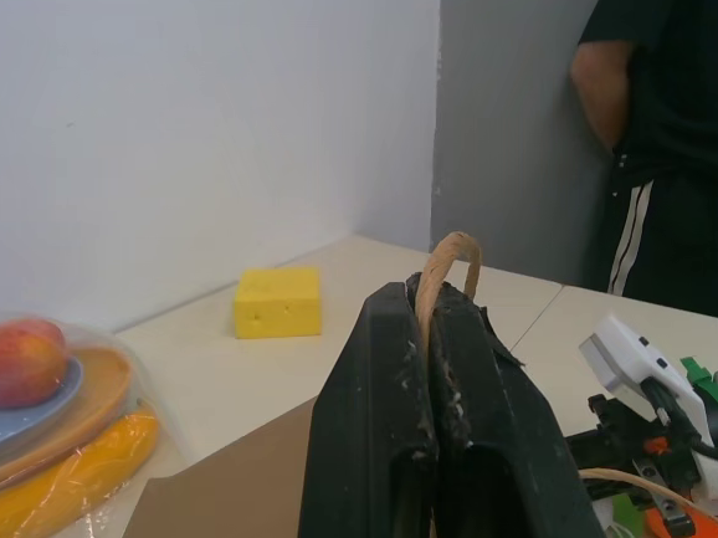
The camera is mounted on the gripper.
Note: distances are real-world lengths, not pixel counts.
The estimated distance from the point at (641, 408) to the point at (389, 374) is 239 mm.
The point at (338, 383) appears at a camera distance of 67 mm.
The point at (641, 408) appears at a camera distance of 247 mm.
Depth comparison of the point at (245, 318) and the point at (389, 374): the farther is the point at (245, 318).
